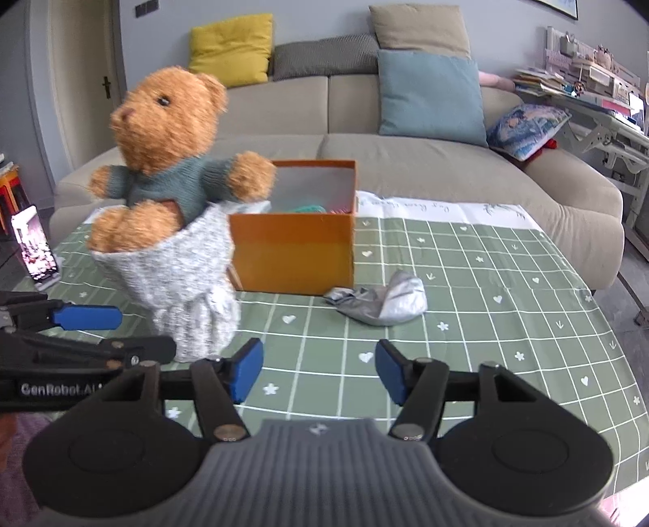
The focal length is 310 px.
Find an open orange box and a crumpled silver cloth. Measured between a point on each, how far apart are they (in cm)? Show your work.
Open orange box: at (300, 247), depth ~ 34.9 cm
Crumpled silver cloth: at (385, 304), depth ~ 33.5 cm
Gap in the image plane ~ 11.6 cm
Depth gap = 34.9 - 33.5 = 1.4 cm
Total distance = sqrt(gap in the image plane**2 + depth gap**2) = sqrt(11.6**2 + 1.4**2) = 11.7 cm
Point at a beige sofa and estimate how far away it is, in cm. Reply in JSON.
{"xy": [406, 158], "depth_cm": 80.6}
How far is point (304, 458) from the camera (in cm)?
5.2
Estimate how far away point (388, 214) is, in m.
0.57
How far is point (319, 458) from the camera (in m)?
0.05
